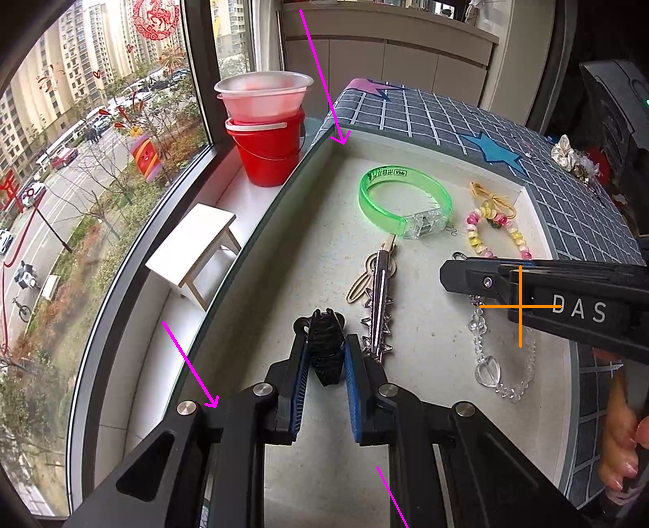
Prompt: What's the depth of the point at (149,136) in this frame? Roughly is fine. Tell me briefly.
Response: 590 millimeters or so.

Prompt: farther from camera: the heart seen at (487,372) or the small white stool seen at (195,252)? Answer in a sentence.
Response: I think the small white stool.

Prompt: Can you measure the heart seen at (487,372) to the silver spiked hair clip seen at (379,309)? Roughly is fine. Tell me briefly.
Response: Around 79 millimeters.

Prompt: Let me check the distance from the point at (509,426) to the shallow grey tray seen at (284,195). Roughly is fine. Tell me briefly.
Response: Around 204 millimeters, point to point.

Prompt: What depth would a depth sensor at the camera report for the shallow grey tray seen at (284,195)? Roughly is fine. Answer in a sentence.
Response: I'd estimate 152 millimeters.

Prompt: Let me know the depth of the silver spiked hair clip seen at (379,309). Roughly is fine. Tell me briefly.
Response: Approximately 136 millimeters.

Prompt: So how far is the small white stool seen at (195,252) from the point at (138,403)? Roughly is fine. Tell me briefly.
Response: 533 millimeters or so.

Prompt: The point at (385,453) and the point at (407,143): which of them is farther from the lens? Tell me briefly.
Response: The point at (407,143), by depth.

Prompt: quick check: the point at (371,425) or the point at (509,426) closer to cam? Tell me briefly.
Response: Closer: the point at (371,425)

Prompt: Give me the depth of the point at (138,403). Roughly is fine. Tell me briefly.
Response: Looks like 556 millimeters.

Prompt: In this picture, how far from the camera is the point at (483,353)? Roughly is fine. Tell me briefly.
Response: Looks like 126 millimeters.

